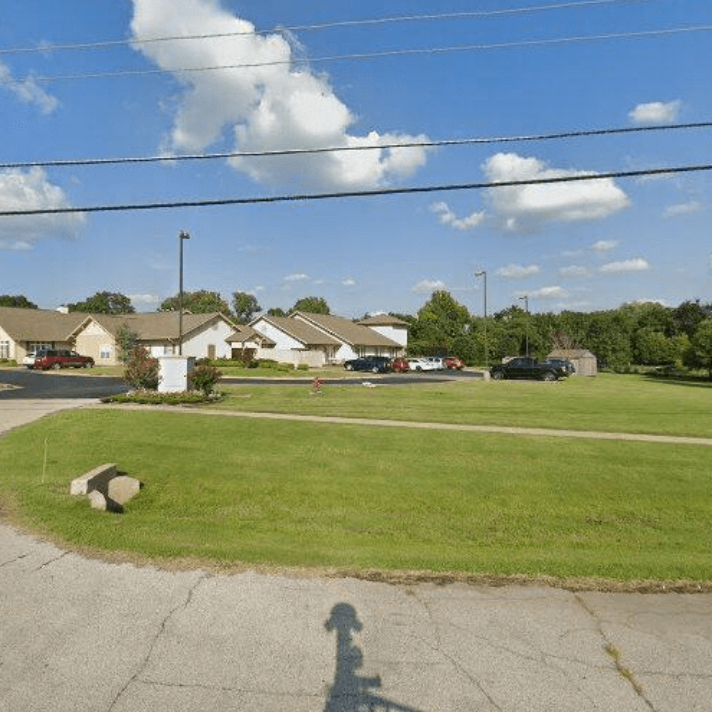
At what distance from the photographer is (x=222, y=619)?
185 inches

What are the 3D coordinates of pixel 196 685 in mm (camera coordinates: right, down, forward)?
(-1206, 2482, 3745)

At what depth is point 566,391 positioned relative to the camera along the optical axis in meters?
29.8

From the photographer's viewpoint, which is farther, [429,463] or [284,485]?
[429,463]

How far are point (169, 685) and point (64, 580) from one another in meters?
2.43

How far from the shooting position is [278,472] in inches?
399

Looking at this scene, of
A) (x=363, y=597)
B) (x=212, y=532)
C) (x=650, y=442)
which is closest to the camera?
(x=363, y=597)

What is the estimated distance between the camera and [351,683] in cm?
388

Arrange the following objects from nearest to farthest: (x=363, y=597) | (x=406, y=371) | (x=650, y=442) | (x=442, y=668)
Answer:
(x=442, y=668) < (x=363, y=597) < (x=650, y=442) < (x=406, y=371)

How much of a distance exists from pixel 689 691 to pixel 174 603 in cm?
438

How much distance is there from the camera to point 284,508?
8343mm

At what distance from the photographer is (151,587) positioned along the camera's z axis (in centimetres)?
525

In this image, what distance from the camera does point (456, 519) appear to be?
323 inches

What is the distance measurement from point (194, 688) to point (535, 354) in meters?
65.6

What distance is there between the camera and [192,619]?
4.68 metres

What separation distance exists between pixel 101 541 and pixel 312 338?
180ft

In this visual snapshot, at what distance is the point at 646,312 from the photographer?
75420 mm

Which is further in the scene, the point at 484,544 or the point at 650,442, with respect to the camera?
the point at 650,442

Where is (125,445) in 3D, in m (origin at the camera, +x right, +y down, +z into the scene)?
(-5.58, 2.18, 11.90)

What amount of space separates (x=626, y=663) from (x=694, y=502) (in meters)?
6.09

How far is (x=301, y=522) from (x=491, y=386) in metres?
26.0

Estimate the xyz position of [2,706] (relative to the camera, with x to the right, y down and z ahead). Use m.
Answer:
(-2.48, 2.46, 3.37)

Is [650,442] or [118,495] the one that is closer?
[118,495]
